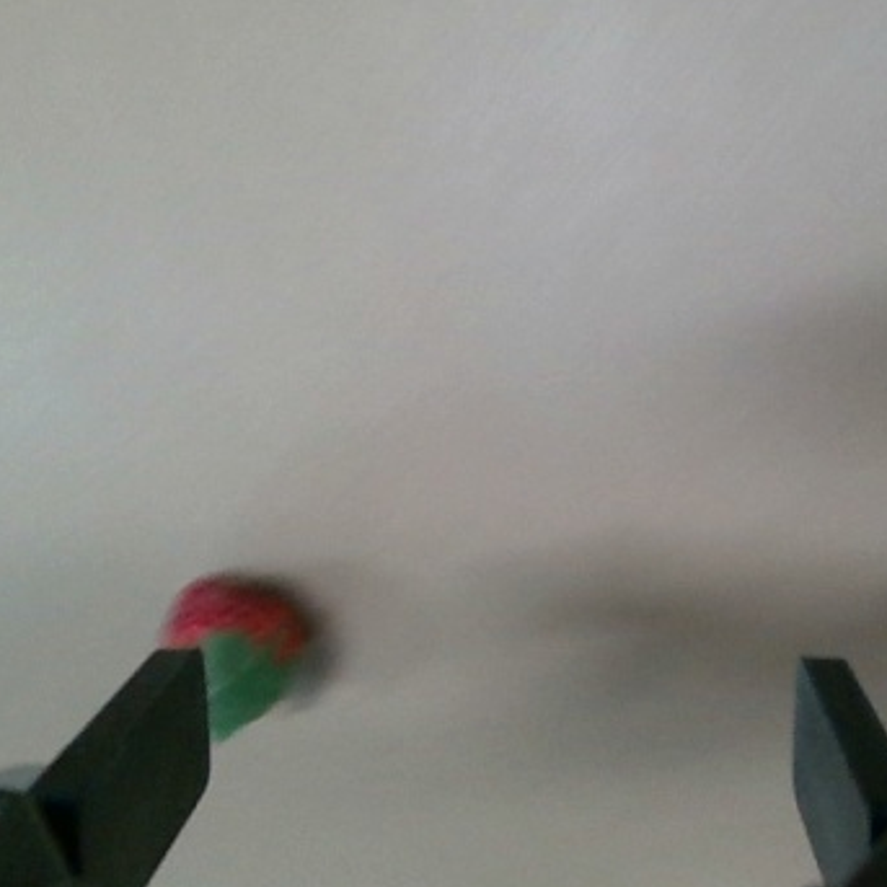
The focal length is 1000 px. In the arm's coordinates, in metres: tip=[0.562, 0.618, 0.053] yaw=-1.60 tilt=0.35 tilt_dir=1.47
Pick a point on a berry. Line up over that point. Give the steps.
Berry: at (234, 634)
Going straight down, the gripper lands at: (609, 567)
Offset right in the picture ~ -0.086 m
Offset up in the picture ~ -0.021 m
Picture right, in the arm's axes = (cos(yaw), sin(yaw)) = (cos(-1.60), sin(-1.60)) = (-0.029, -1.000)
Picture up, in the arm's axes = (-sin(yaw), cos(yaw)) = (1.000, -0.029)
Move = offset right * picture right + offset up * picture up = -0.086 * (-0.029, -1.000) + (-0.021) * (1.000, -0.029) = (-0.019, 0.087) m
New position = tip + move = (0.562, 0.618) + (-0.019, 0.087) = (0.543, 0.705) m
Length of the move = sqrt((-0.019)**2 + 0.087**2) = 0.089 m
Lined up before moving (within 0.02 m)? 0.089 >= 0.02, so no
